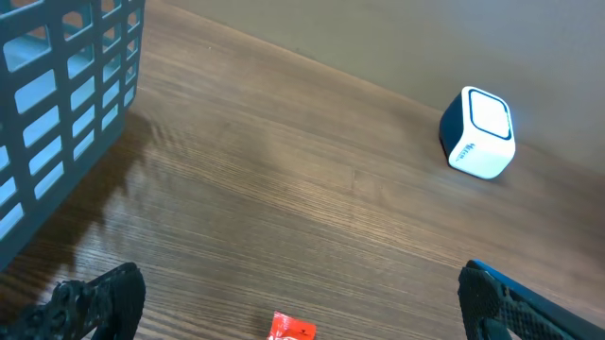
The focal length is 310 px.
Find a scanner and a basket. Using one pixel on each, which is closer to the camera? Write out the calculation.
Scanner: at (477, 132), depth ≈ 44.0 cm
Basket: at (65, 94), depth ≈ 17.0 cm
Depths: 17.0 < 44.0
Answer: basket
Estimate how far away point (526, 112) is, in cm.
59.5
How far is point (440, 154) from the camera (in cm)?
48.3
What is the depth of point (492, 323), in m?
0.077
